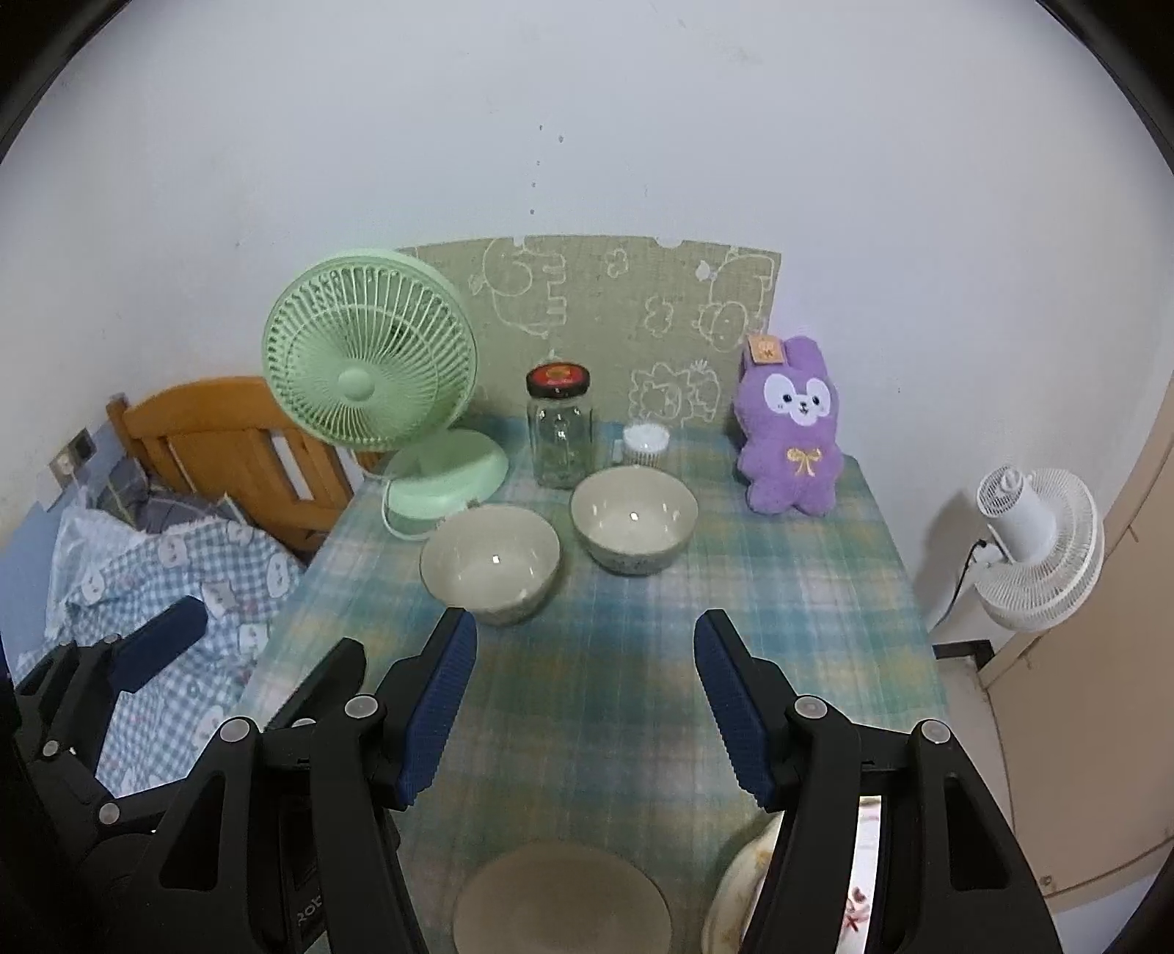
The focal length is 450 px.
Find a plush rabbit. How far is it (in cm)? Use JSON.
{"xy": [793, 430], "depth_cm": 47.7}
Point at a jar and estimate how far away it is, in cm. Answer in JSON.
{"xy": [560, 428], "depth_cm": 48.5}
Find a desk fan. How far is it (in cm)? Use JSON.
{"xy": [370, 362], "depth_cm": 34.2}
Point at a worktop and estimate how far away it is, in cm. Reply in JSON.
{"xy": [608, 696], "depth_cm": 35.9}
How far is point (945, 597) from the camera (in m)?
0.594
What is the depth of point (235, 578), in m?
0.711
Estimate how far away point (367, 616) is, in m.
0.418
